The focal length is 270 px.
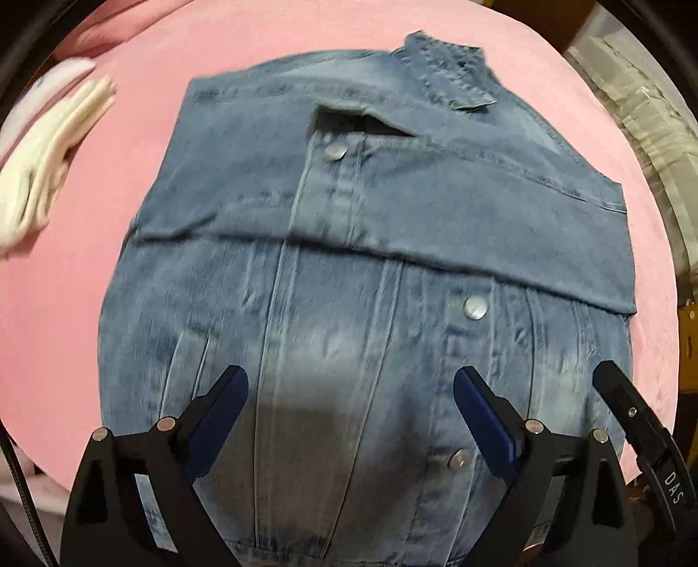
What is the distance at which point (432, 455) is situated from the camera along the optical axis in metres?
0.15

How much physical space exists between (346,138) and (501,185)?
14.3 cm

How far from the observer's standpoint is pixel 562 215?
203 mm

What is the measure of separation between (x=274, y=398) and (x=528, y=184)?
288mm

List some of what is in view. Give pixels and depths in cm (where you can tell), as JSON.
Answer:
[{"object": "collar", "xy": [449, 70]}, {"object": "blue denim jacket", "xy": [358, 271], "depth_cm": 17.6}, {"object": "pink bed cover", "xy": [87, 279]}]

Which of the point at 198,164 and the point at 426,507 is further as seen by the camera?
the point at 198,164

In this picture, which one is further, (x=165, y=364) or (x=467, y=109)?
(x=467, y=109)

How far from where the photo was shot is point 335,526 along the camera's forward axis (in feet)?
0.44

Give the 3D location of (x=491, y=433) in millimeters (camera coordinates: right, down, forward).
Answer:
(52, 49, 79)

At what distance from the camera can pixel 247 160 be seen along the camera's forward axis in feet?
0.63

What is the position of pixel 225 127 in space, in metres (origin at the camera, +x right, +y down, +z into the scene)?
(-0.118, -0.165, 0.201)

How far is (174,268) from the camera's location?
0.556 feet

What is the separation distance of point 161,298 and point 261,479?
0.14 m

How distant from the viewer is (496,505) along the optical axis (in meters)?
0.14

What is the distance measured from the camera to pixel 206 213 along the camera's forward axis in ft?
0.58

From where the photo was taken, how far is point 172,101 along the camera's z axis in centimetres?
23.7

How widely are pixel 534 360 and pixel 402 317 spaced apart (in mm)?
115
